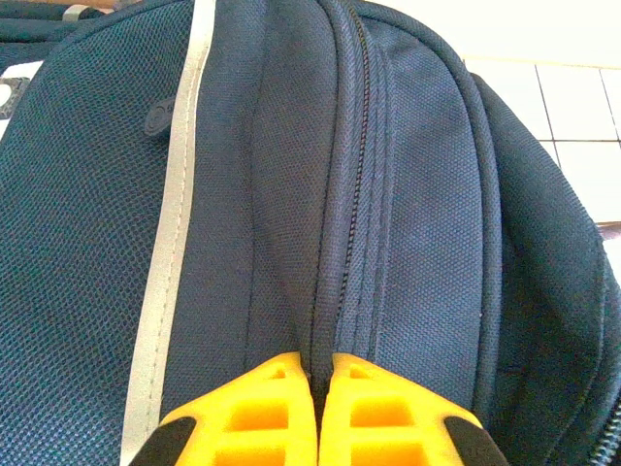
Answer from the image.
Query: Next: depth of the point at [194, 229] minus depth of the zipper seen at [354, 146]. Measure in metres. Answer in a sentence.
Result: The depth offset of the point at [194, 229] relative to the zipper seen at [354, 146] is 0.024 m.
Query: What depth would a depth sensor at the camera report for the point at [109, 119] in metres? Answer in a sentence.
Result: From the viewpoint of this photo, the point at [109, 119] is 0.137 m away.
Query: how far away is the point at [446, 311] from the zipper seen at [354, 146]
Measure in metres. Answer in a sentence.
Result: The actual distance between the zipper seen at [354, 146] and the point at [446, 311] is close to 0.055 m.
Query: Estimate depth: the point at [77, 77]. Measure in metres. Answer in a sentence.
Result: From the viewpoint of this photo, the point at [77, 77] is 0.142 m away.
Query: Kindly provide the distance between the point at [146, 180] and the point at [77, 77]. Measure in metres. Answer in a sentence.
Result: The distance of the point at [146, 180] from the point at [77, 77] is about 0.051 m.
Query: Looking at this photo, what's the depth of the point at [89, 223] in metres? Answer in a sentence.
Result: The point at [89, 223] appears at a camera distance of 0.128 m.
